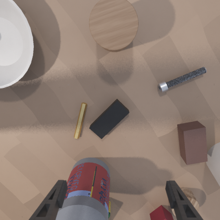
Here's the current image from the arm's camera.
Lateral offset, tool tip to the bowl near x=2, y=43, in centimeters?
Probably 15.9 cm left.
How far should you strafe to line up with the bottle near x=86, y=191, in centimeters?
Roughly 3.8 cm left.
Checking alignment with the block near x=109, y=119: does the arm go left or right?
I'd say left.
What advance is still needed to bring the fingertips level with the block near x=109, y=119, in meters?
Approximately 0.143 m.
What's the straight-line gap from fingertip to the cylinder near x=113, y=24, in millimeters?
Roughly 152 mm.
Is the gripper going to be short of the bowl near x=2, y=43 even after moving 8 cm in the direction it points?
Yep
